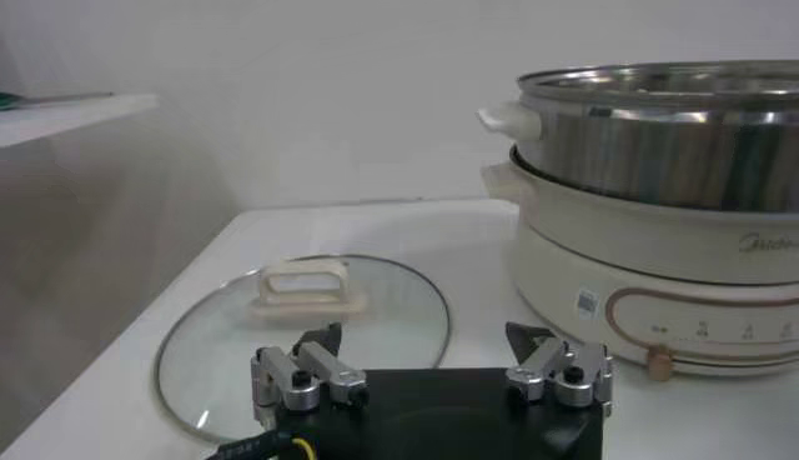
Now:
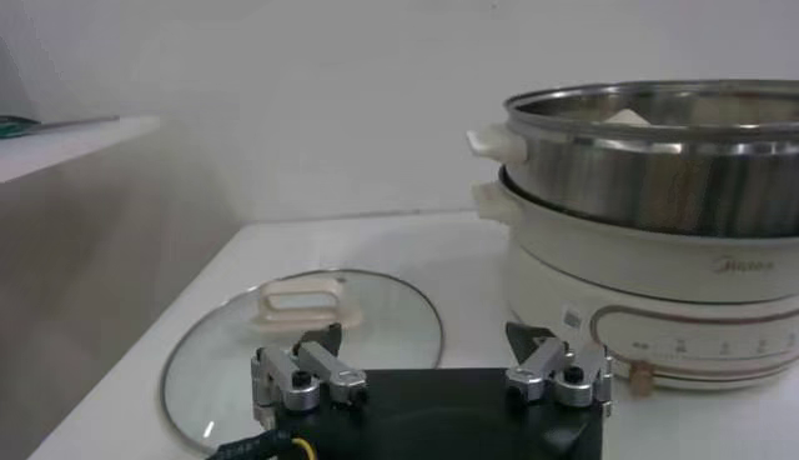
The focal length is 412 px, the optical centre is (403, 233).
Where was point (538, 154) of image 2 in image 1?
[553, 129]
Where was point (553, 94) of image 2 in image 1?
[566, 74]
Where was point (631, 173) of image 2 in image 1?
[654, 144]
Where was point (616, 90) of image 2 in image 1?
[631, 72]
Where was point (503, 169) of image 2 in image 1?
[514, 149]
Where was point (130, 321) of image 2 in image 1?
[126, 309]
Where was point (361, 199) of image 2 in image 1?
[363, 185]
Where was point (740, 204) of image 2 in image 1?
[772, 177]
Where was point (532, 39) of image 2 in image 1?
[541, 21]
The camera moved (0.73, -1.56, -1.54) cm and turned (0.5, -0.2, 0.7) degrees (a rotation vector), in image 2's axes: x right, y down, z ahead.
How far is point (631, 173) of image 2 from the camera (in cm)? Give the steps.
In image 1: (654, 144)
Lens distortion: small
With the camera's turn undone = (654, 144) rotated by (-0.5, 0.2, -0.7) degrees = (654, 145)
Disparity in y = 145 - 173 = -28 px
Pixels from centre = 145 - 233 = -88 px
Depth = (focal length · move down - pixels from centre · move ahead) / disparity = (412 · (-1.56) - (-88) · (-1.54)) / (-28) = (-642.72 - 135.52) / (-28) = -778.24 / (-28) = 27.8 cm
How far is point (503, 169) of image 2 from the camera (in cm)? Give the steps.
In image 1: (514, 149)
Lens distortion: small
With the camera's turn undone = (514, 149) rotated by (-0.5, 0.2, -0.7) degrees = (514, 151)
Disparity in y = 151 - 169 = -18 px
Pixels from centre = 151 - 233 = -82 px
Depth = (focal length · move down - pixels from centre · move ahead) / disparity = (412 · (-1.56) - (-82) · (-1.54)) / (-18) = (-642.72 - 126.28) / (-18) = -769 / (-18) = 42.7 cm
